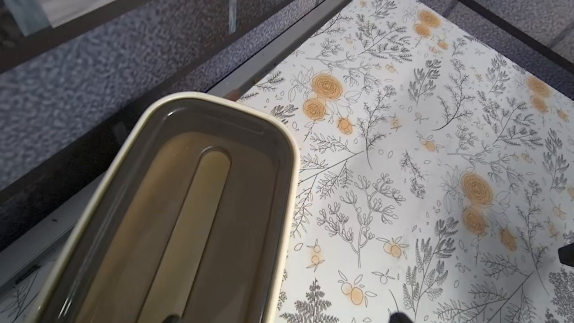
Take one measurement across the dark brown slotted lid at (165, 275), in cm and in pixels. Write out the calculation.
Actual span ≈ 10.9 cm
Opposite edges: (77, 241), (263, 314)
Span in the image = √((263 − 77)² + (314 − 241)²) = 200 px
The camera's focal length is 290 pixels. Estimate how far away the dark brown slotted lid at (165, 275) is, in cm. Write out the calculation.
Depth = focal length × actual span ÷ span in the image = 290 × 10.9 ÷ 200 = 15.8 cm
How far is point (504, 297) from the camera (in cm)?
27.6
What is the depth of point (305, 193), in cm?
28.4
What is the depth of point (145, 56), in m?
0.24
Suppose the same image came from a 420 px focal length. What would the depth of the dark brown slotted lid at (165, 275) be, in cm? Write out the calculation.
Depth = focal length × actual span ÷ span in the image = 420 × 10.9 ÷ 200 = 22.9 cm
